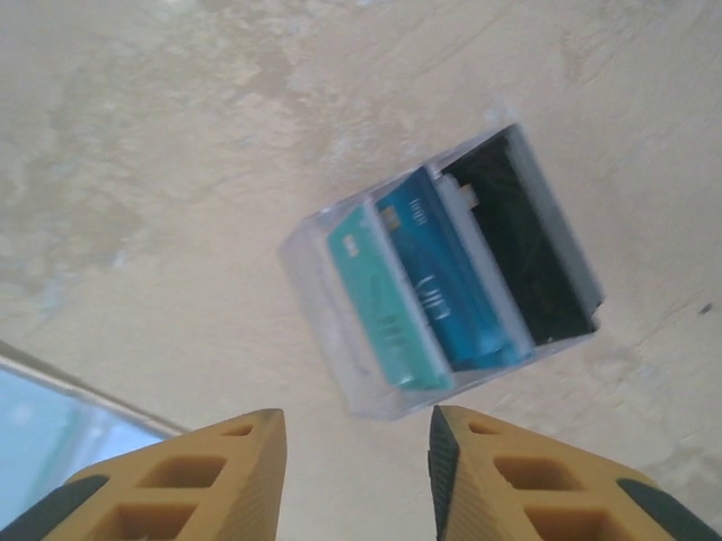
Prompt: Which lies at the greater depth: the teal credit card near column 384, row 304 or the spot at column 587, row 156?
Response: the spot at column 587, row 156

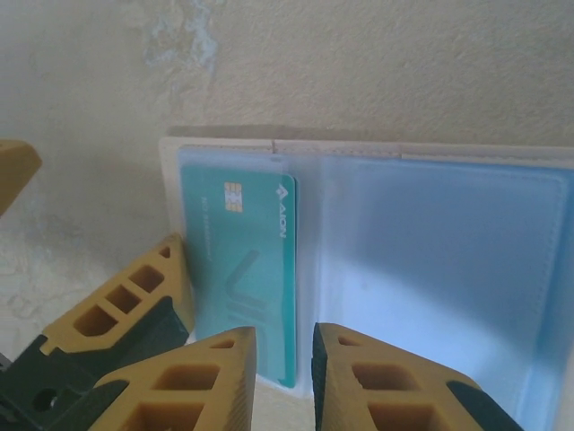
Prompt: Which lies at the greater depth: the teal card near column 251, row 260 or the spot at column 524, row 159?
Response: the teal card near column 251, row 260

